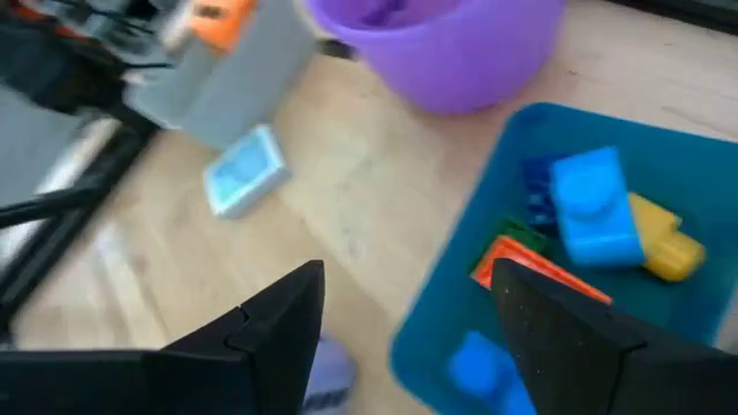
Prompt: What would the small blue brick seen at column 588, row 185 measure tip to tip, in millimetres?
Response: 61

